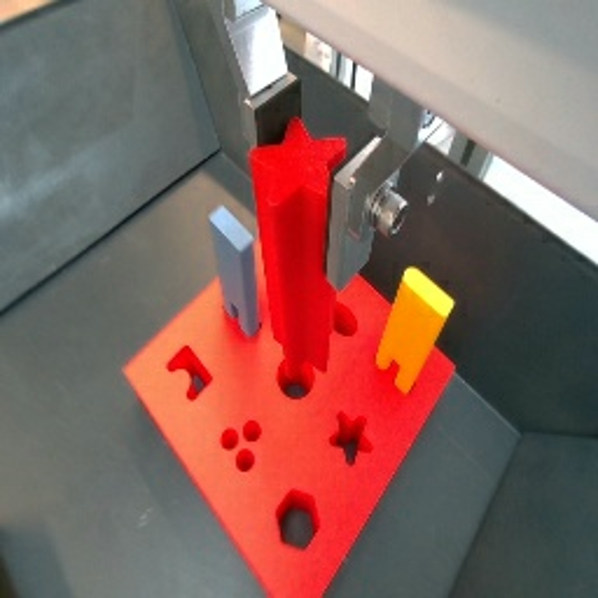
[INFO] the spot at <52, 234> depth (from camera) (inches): 17.7
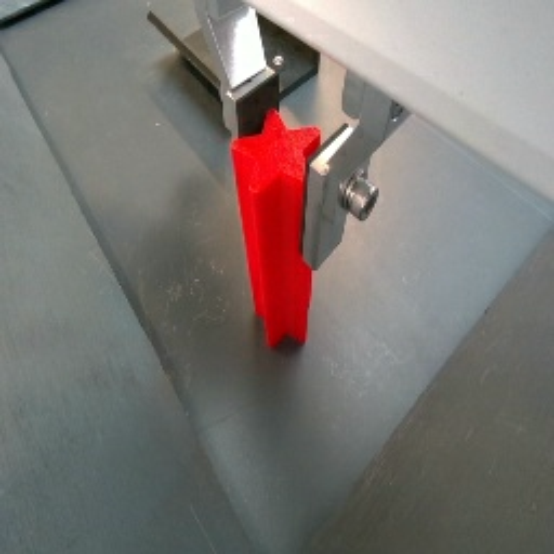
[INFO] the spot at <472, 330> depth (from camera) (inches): 7.5
